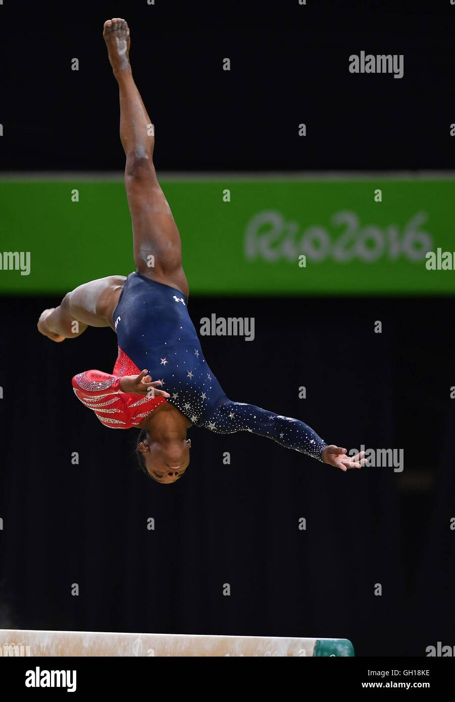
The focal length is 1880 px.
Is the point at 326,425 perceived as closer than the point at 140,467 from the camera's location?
No

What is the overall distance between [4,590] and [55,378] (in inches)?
49.5

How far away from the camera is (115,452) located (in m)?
10.9

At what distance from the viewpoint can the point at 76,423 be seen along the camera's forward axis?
10891 millimetres

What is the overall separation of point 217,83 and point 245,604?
10.2ft

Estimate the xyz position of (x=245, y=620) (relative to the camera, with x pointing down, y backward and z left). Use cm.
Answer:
(154, -1070, -10)

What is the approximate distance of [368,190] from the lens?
10703mm

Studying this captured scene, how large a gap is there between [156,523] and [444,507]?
5.46 ft

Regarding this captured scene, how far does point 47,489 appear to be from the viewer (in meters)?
10.8

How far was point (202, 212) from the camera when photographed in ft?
35.1

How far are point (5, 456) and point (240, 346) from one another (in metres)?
1.51

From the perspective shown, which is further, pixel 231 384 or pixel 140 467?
pixel 231 384

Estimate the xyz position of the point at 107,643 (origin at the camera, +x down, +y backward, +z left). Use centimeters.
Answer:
(118, -759, 48)

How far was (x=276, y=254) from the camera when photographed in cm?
1073

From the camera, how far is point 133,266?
10680mm

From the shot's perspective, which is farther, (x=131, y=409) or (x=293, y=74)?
(x=293, y=74)

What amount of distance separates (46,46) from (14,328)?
168 centimetres

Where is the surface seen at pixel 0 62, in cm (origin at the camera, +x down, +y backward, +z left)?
(-172, -1117, 135)

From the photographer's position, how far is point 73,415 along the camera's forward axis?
1089 cm

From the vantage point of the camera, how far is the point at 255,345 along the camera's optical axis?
432 inches

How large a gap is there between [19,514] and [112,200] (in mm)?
1876
